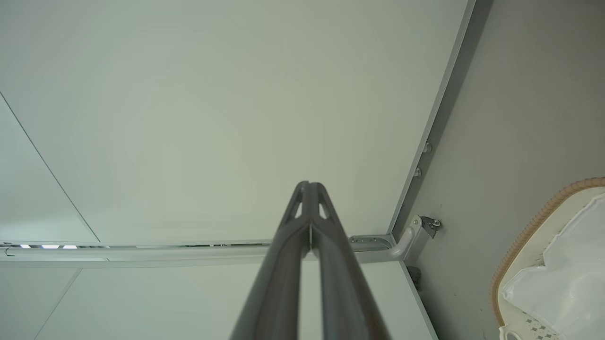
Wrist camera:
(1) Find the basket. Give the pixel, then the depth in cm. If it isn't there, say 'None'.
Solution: (522, 240), 32 cm
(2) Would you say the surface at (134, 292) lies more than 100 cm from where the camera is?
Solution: no
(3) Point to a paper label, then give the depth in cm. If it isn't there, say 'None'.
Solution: None
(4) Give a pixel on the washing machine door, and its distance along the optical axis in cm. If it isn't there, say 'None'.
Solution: None
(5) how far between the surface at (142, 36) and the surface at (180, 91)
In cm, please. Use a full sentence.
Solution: The 3D distance between the surface at (142, 36) and the surface at (180, 91) comes to 13 cm.
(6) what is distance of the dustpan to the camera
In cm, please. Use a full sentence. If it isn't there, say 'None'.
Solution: None
